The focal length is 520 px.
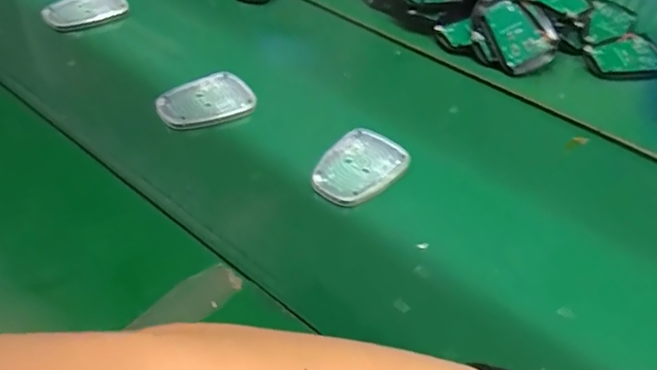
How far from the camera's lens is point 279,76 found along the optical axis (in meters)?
0.823

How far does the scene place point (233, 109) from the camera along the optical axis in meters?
0.562

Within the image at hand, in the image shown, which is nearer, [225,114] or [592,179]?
[225,114]

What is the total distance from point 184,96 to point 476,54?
1.212ft

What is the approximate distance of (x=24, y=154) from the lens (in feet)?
2.138

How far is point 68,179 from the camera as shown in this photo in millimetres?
699

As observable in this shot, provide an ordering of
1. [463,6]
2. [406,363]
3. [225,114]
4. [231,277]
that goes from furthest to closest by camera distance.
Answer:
[463,6] → [225,114] → [231,277] → [406,363]

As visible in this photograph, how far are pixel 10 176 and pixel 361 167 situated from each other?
1.655 ft

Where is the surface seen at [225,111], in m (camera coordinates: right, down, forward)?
(-0.112, -0.078, 0.558)

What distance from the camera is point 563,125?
2.039ft

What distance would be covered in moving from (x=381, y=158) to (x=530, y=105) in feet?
0.652

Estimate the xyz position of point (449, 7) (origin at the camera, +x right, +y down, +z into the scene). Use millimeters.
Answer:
(159, -236, 744)

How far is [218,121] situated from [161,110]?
6.1cm

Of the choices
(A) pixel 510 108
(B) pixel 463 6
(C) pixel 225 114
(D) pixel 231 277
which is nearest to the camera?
(D) pixel 231 277

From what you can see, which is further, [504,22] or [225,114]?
[504,22]

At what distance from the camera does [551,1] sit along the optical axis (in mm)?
747

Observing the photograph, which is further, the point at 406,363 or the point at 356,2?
the point at 356,2

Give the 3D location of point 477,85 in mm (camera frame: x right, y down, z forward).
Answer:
(164, -109, 615)

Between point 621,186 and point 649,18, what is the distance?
1.357 feet

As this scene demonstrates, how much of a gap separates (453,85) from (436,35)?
0.388ft

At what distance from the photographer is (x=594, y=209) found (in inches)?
24.53

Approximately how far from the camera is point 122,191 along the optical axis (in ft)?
2.396

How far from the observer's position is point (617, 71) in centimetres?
68.7
